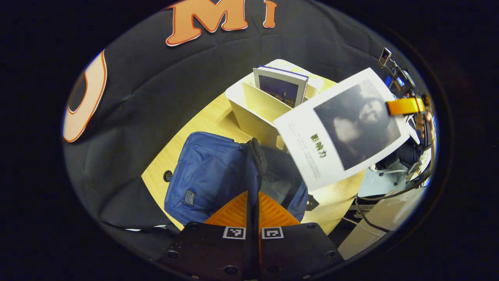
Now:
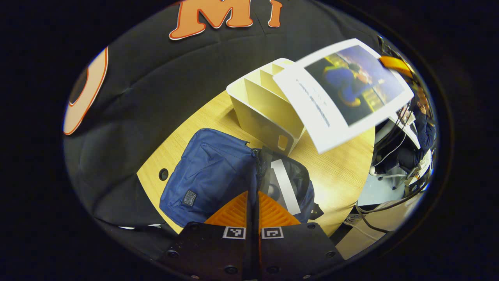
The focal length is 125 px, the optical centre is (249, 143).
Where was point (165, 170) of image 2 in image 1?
[169, 172]
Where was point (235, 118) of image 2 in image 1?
[235, 119]
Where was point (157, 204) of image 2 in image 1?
[162, 205]
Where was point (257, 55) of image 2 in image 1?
[254, 57]
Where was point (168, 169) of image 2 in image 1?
[172, 170]
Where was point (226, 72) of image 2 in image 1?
[224, 75]
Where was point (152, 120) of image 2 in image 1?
[155, 124]
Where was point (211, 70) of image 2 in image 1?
[210, 74]
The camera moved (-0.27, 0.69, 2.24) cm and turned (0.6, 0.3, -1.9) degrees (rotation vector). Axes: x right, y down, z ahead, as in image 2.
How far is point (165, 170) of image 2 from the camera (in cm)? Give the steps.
Match in image 1: (169, 172)
Lens distortion: too large to triangulate
Estimated depth ~ 43.5 cm
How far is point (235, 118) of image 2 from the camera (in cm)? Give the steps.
Match in image 1: (235, 119)
Lens distortion: small
Corrected for the turn = (235, 119) rotated by (-0.6, -0.3, 1.9) degrees = (235, 120)
Shift in y = 120 - 118 = 2 px, too small to triangulate
Estimated depth ~ 52.4 cm
